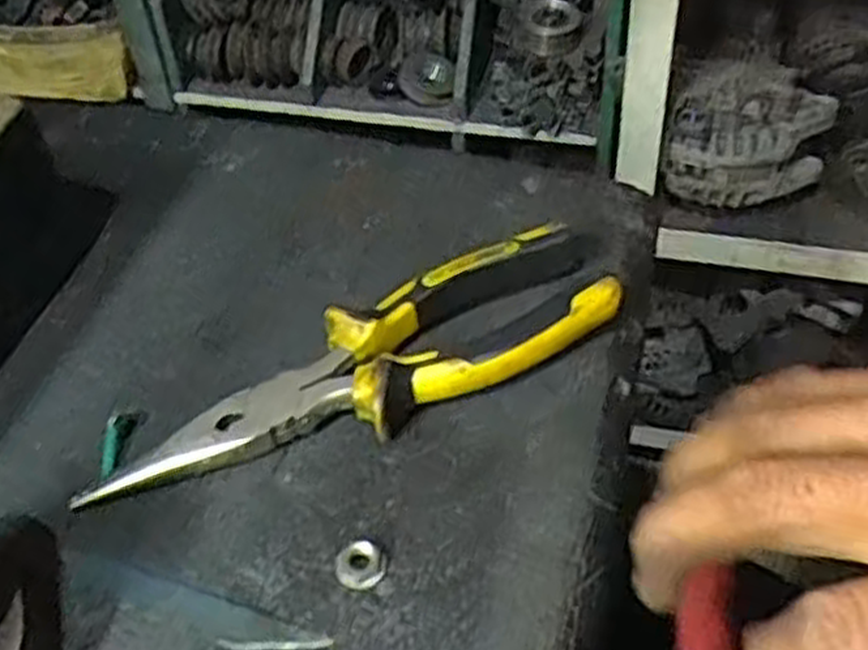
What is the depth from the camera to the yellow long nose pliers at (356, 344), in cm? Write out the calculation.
Opposite edges: (68, 507), (599, 247)
Real size across the line of sight ≈ 20.9 cm
Size in pixels = √((599 - 68)² + (507 - 247)²) = 591 px
Focal length ≈ 930 px
Depth = focal length · real size / size in pixels = 930 · 20.9 / 591 = 32.9 cm
